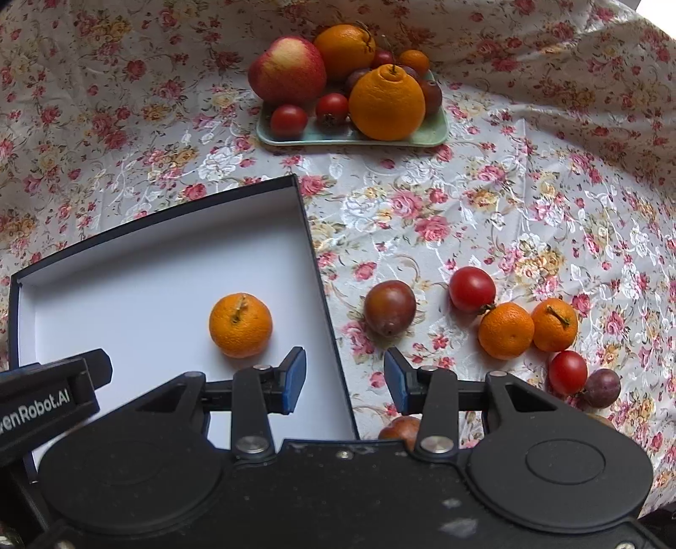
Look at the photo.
**Question:** Of the spot at pixel (298,126) and the spot at pixel (171,337), which lies nearer to the camera?
a) the spot at pixel (171,337) b) the spot at pixel (298,126)
**Answer:** a

**Question:** What depth would a depth sensor at the camera report for the spot at pixel (116,234)?
a) 197 mm b) 889 mm c) 1886 mm d) 419 mm
**Answer:** a

**Question:** how far away is the spot at pixel (252,231) from the camera in this shot
a) 1385 mm b) 422 mm c) 764 mm d) 233 mm
**Answer:** d

**Question:** how far is it the spot at pixel (116,234) to the spot at pixel (343,182)
a) 116 mm b) 319 mm c) 70 mm d) 192 mm
**Answer:** d

**Question:** The spot at pixel (191,47) — depth?
a) 444 mm b) 791 mm c) 1411 mm d) 249 mm
**Answer:** d

**Question:** Please tell me the depth of the spot at pixel (343,182) as seen from the camera.
a) 257 mm b) 127 mm
**Answer:** a

**Question:** What's the camera depth reading for the spot at pixel (575,69)?
a) 319 mm b) 227 mm
**Answer:** b

**Question:** What's the spatial distance between the spot at pixel (171,337) and the spot at pixel (298,126)?
a) 360 mm b) 207 mm
**Answer:** b

